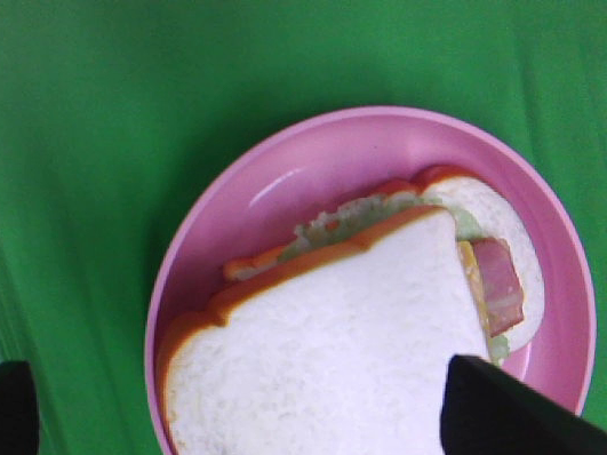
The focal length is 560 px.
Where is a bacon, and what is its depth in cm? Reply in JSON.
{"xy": [501, 285], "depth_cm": 25.0}
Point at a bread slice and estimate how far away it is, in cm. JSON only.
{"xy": [303, 385], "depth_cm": 22.2}
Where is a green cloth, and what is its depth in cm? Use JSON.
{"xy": [60, 132], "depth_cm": 23.8}
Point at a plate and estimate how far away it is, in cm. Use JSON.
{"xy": [321, 162], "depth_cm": 25.2}
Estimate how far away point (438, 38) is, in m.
0.265
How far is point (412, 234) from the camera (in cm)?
22.4
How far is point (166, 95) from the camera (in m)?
0.244
